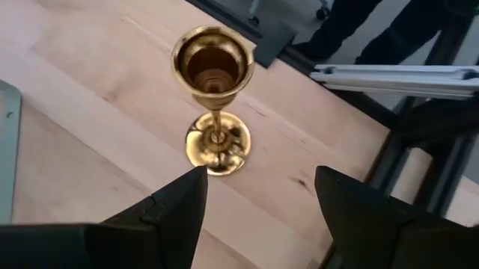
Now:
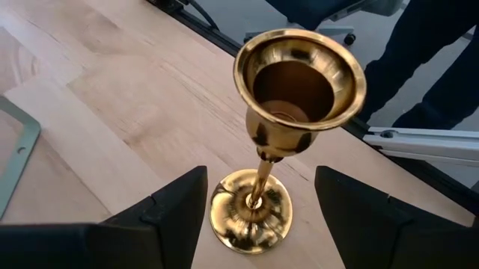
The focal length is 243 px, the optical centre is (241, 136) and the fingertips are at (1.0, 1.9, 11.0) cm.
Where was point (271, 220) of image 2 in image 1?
[233, 148]
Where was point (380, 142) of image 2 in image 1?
[323, 78]
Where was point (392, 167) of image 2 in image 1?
[334, 99]
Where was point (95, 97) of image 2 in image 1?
[63, 58]
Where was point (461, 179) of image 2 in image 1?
[387, 104]
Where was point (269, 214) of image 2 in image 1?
[231, 144]
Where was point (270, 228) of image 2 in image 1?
[234, 154]
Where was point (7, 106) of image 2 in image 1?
out of view
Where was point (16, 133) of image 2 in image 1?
out of view
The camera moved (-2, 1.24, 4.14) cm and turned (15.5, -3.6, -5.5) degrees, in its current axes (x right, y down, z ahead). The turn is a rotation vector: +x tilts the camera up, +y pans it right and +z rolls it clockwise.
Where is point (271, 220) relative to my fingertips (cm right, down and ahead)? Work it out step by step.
Same point in image 1: (233, 148)
Lens distortion: small
Without the rotation = (233, 148) rotated by (-15.5, 3.6, 5.5) degrees = (244, 216)
Disparity in x = 244 - 271 = -27 px
Pixels from centre = 244 - 241 = 3 px
Depth = (focal length * move right - pixels from centre * move ahead) / disparity = (243 * (-2) - 3 * 4.14) / (-27) = (-486 - 12.42) / (-27) = -498.42 / (-27) = 18.5 cm
Right of the camera = (x - centre x) * depth / focal length = (271 - 241) * 18.5 / 243 = 2.3 cm
Down from the camera = (y - centre y) * depth / focal length = (220 - 136) * 18.5 / 243 = 6.4 cm
Offset = (right, down, depth) - fingertips = (2.3, 6.4, 18.5) - (1.0, 1.9, 11.0) = (1.3, 4.5, 7.5) cm
Between the fingers? no
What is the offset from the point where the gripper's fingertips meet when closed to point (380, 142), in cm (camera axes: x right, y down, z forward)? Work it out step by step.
Same point in image 1: (323, 78)
Lens distortion: small
Without the rotation = (323, 78) rotated by (-15.5, 3.6, 5.5) degrees = (340, 153)
Disparity in x = 340 - 380 = -40 px
Pixels from centre = 340 - 241 = 99 px
Depth = (focal length * move right - pixels from centre * move ahead) / disparity = (243 * (-2) - 99 * 4.14) / (-40) = (-486 - 409.86) / (-40) = -895.86 / (-40) = 22.4 cm
Right of the camera = (x - centre x) * depth / focal length = (380 - 241) * 22.4 / 243 = 12.8 cm
Down from the camera = (y - centre y) * depth / focal length = (142 - 136) * 22.4 / 243 = 0.6 cm
Offset = (right, down, depth) - fingertips = (12.8, 0.6, 22.4) - (1.0, 1.9, 11.0) = (11.8, -1.3, 11.4) cm
Between the fingers? no
